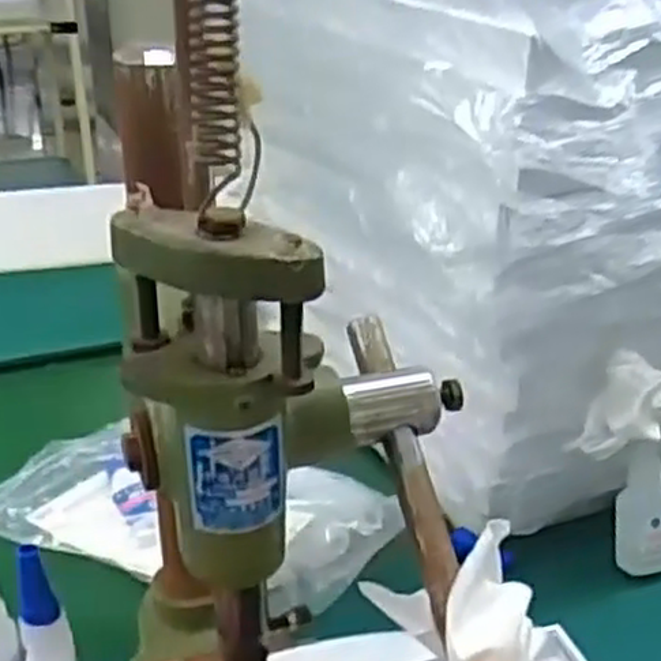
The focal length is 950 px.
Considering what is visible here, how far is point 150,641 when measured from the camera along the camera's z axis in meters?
0.50

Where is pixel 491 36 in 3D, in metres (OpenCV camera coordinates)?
(0.080, -0.145, 0.480)

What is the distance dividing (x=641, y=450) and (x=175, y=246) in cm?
36.7

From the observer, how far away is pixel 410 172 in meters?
0.53

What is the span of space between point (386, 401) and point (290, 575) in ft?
0.65

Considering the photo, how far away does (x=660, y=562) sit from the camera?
570mm

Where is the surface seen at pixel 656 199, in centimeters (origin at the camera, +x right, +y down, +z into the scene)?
(17.3, -7.0, 50.2)

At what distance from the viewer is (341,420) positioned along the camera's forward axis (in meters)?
0.37

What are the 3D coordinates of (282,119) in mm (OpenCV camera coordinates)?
(-31, -141, 661)

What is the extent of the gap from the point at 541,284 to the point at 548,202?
0.05 metres

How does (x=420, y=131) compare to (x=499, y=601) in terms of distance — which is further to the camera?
(x=420, y=131)

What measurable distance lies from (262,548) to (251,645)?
50 millimetres

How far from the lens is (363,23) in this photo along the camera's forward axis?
1.784 feet

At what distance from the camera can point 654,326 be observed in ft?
1.95

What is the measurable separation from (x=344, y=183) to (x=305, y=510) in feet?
0.68

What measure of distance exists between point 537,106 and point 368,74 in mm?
116

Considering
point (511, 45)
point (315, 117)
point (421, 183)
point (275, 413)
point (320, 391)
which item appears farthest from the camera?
point (315, 117)

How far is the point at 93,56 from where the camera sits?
2641 millimetres

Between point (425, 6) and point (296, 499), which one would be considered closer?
point (425, 6)

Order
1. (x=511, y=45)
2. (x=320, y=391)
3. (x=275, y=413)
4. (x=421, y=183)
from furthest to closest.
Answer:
(x=421, y=183), (x=511, y=45), (x=320, y=391), (x=275, y=413)

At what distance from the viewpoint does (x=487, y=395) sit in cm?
56.8

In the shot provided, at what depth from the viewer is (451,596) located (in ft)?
1.16

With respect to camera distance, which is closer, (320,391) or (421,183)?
(320,391)
